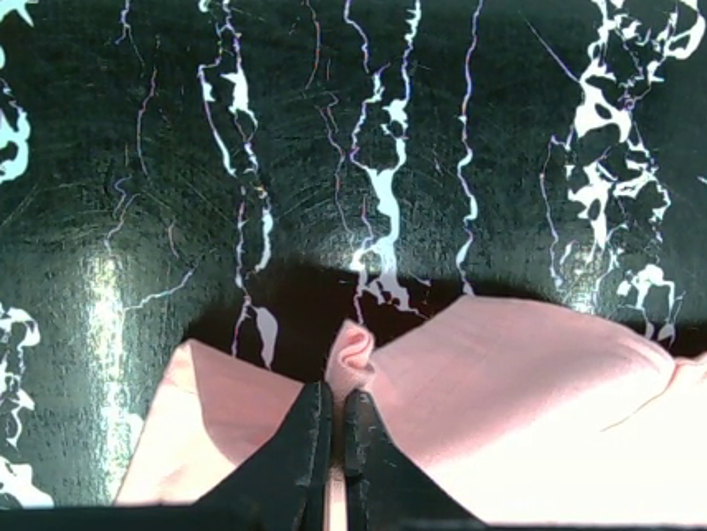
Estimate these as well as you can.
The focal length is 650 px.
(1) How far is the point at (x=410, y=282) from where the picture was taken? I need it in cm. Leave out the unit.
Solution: 28.7
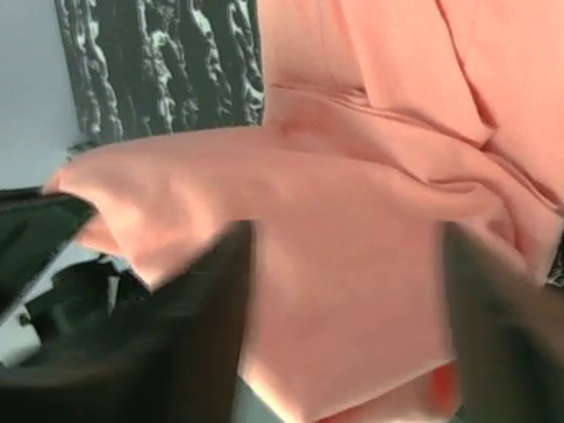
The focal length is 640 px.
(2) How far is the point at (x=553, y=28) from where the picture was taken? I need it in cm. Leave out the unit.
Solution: 24.7
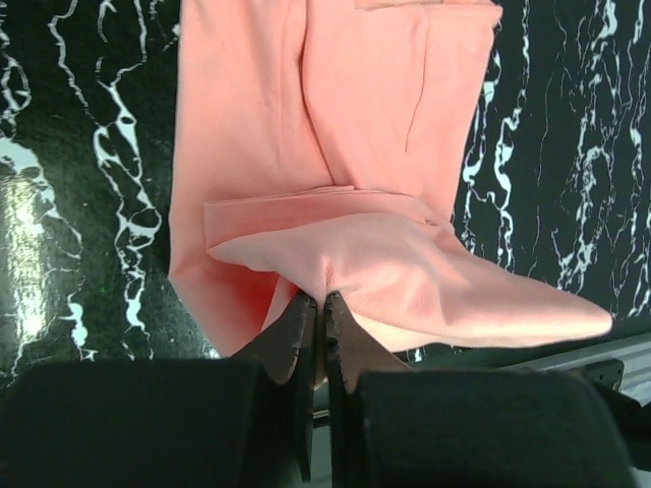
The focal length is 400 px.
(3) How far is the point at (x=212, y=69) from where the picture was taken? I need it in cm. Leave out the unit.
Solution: 25.3
